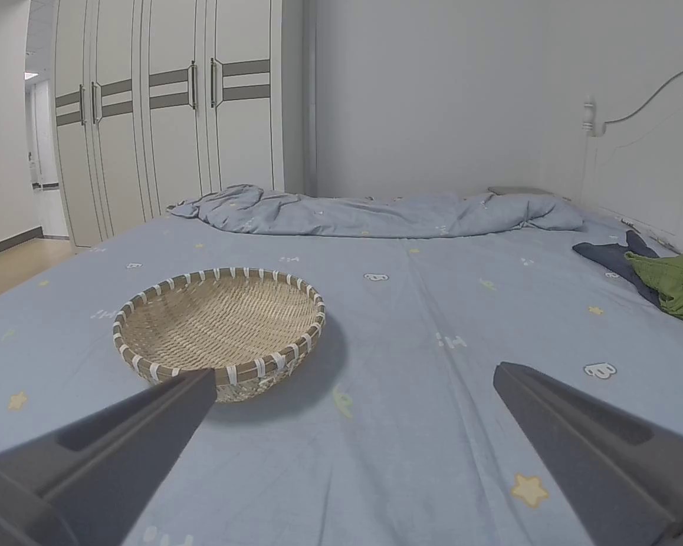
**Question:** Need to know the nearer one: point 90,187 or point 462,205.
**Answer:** Point 462,205.

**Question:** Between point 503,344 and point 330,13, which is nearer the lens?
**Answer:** Point 503,344.

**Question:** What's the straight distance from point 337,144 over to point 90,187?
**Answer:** Around 1.58 m.

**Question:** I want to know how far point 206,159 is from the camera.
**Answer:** Around 1.39 m.

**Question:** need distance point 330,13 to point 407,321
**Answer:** Around 1.89 m.

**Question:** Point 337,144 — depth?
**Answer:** Around 1.78 m.

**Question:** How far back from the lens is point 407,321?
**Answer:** Around 0.50 m.

